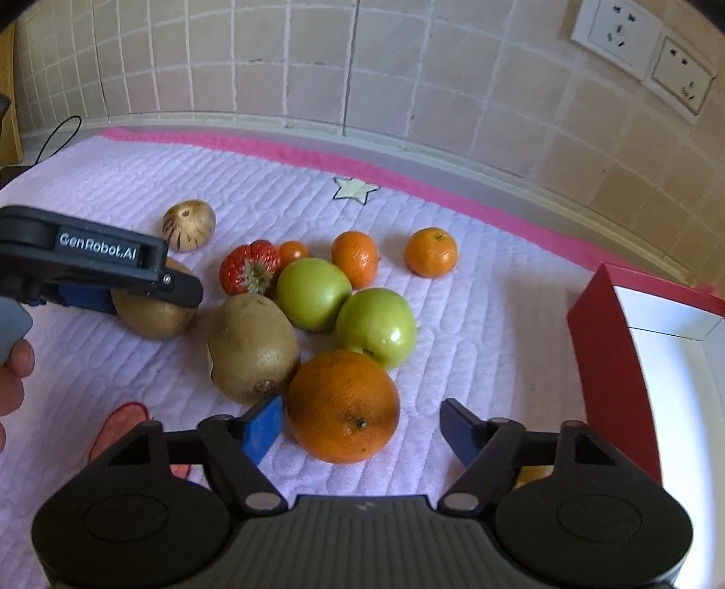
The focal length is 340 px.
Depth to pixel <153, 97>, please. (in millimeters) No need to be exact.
I'd say 354 millimetres.
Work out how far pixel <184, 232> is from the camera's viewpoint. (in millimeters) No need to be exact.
It's roughly 231 millimetres from the lens.
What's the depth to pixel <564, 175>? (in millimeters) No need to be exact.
The camera is 310 millimetres from pixel <564, 175>.
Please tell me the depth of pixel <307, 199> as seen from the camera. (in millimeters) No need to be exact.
About 299 millimetres from the camera.
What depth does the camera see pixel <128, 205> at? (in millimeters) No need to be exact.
Looks like 269 millimetres.
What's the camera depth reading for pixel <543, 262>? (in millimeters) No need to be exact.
295 millimetres or so.
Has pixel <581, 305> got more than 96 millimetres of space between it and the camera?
yes
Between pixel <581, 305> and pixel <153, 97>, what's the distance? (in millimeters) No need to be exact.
Close to 602 millimetres.
